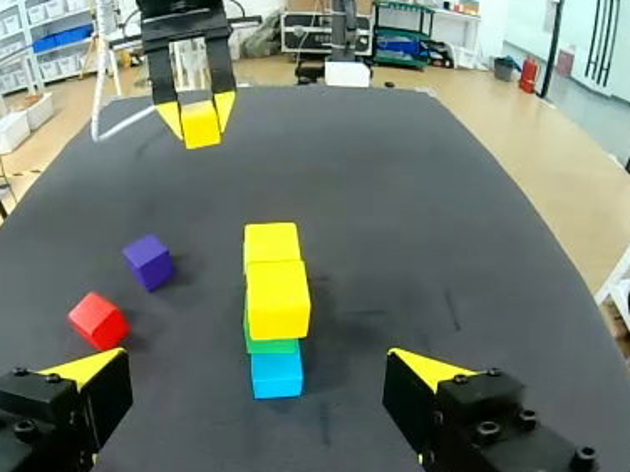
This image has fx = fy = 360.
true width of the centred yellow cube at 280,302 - 3.0 cm
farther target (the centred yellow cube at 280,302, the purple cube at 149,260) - the purple cube
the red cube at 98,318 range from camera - 22.9 cm
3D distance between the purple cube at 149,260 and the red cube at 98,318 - 6.6 cm
